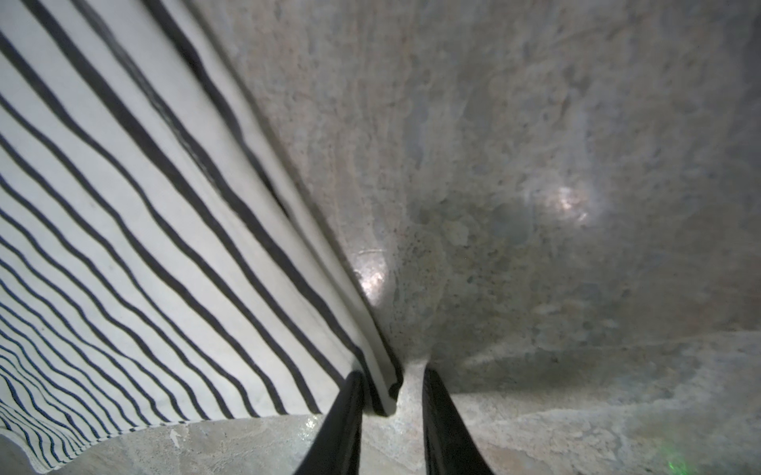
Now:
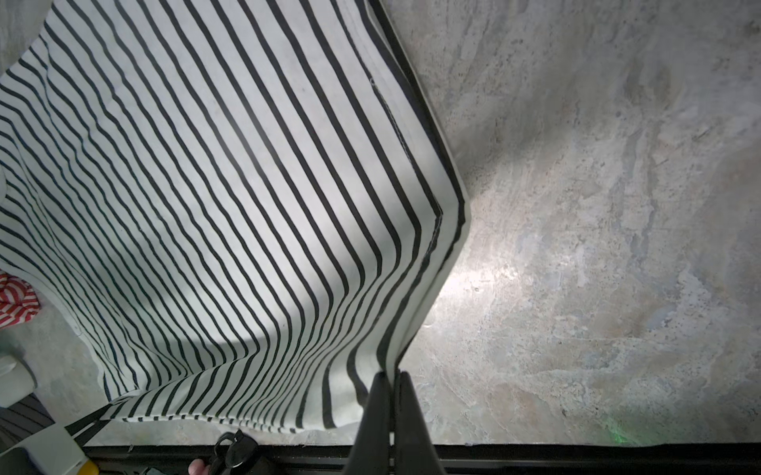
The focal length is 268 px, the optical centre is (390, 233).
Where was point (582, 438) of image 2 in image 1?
out of view
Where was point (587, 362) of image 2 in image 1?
[618, 395]
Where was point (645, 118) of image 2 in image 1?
out of view
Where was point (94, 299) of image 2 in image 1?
out of view
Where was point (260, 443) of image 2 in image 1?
out of view
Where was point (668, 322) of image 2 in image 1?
out of view
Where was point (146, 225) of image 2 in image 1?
out of view
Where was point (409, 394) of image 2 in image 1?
on the gripper
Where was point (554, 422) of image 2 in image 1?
out of view
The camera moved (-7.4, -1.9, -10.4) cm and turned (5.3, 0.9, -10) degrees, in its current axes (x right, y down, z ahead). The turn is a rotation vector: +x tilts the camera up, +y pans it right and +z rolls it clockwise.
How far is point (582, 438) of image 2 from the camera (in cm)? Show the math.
Match in image 1: out of view, so can't triangulate
Estimated depth ≈ 19.7 cm
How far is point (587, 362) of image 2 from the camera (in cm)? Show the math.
Match in image 1: (618, 395)
Lens distortion: small, but non-square pixels can throw off triangulation
Estimated depth ≈ 17.9 cm
